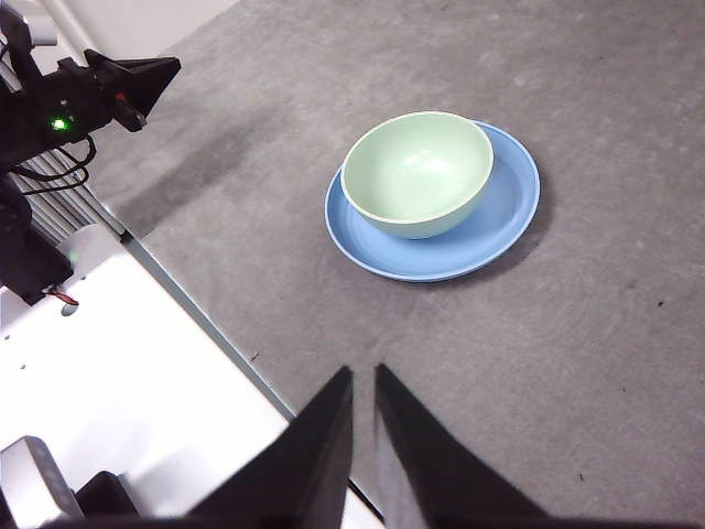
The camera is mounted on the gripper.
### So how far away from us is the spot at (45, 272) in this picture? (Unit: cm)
50.7 cm

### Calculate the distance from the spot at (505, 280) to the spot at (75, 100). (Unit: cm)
41.2 cm

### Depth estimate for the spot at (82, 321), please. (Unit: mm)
496 mm

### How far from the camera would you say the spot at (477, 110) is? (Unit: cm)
54.6 cm

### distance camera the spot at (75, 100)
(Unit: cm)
44.8 cm

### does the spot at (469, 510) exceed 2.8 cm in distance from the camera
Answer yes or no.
yes

